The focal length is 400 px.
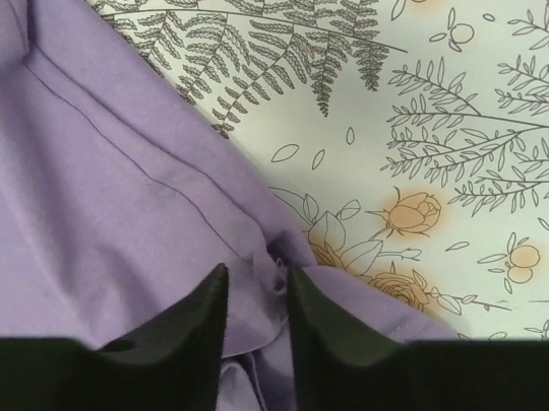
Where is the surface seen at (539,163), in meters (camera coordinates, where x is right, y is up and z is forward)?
(0.093, 0.015, 0.143)

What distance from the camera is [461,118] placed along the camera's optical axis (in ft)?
0.47

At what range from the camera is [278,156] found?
16.2cm

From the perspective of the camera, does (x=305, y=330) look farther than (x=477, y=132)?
No

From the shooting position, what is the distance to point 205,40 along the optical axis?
0.504 ft

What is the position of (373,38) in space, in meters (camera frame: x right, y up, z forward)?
(0.034, 0.058, 0.142)

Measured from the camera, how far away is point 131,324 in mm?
177

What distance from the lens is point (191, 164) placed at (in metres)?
0.17

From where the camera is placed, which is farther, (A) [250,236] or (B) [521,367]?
(A) [250,236]

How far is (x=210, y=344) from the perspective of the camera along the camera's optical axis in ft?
0.30

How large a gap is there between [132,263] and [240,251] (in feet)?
0.17

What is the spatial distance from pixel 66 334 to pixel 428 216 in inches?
7.91

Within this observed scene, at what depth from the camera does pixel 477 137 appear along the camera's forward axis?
14.5cm

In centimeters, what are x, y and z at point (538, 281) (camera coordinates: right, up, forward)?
(10.2, -3.0, 15.6)

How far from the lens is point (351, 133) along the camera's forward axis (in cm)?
15.3

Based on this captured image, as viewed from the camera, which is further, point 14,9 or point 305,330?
point 14,9

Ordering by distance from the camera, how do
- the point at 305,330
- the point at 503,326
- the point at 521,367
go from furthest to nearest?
the point at 503,326 → the point at 305,330 → the point at 521,367

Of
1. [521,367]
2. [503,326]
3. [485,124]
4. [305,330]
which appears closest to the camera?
[521,367]

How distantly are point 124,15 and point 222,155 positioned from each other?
6.7 cm

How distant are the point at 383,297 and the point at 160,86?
0.12m

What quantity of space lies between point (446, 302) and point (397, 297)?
0.79 inches

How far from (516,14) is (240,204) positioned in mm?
114

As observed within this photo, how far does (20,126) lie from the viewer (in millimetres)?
162
